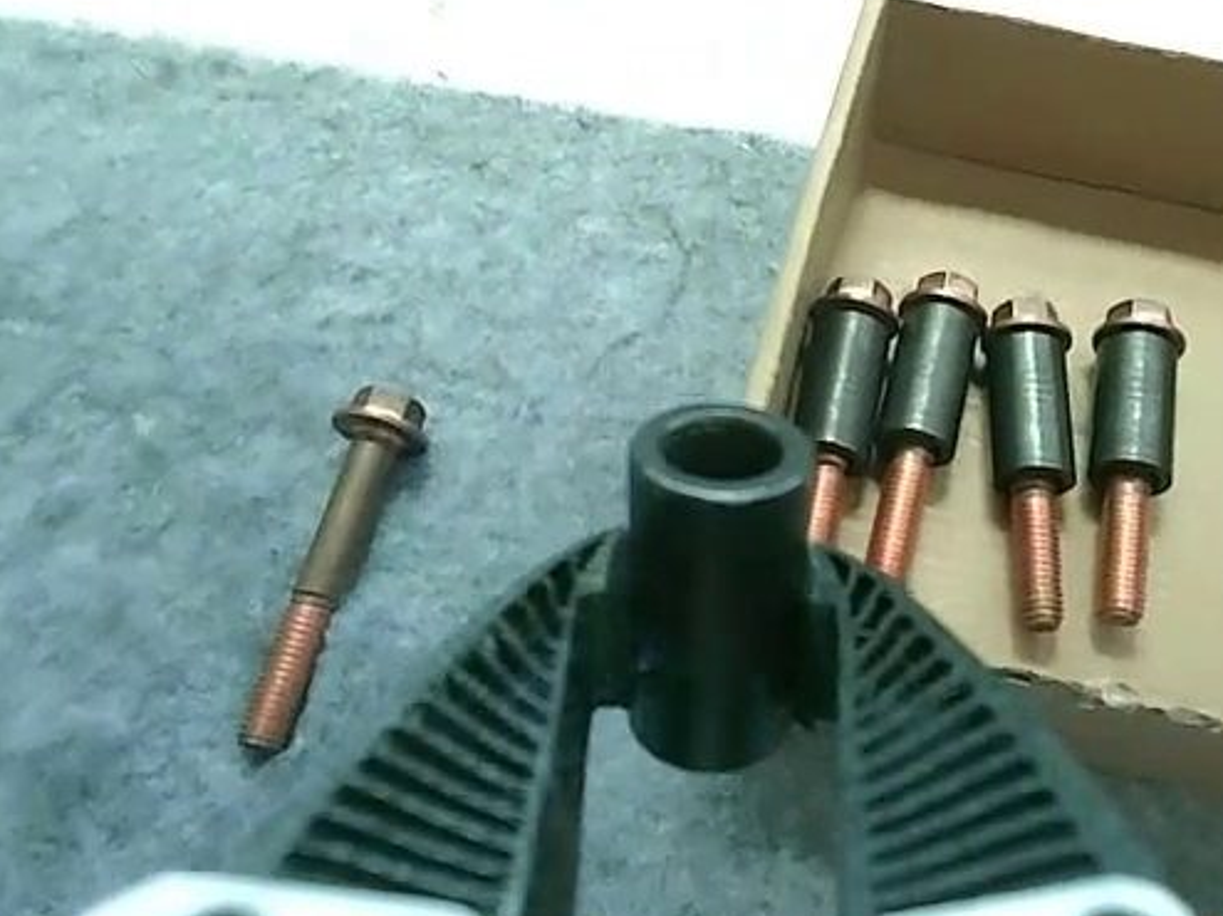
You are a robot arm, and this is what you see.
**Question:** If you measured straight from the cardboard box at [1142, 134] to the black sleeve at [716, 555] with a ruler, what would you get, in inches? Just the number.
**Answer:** 8.5

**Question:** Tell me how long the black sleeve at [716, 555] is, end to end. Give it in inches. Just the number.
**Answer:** 1.5

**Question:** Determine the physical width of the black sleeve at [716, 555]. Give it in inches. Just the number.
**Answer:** 0.8

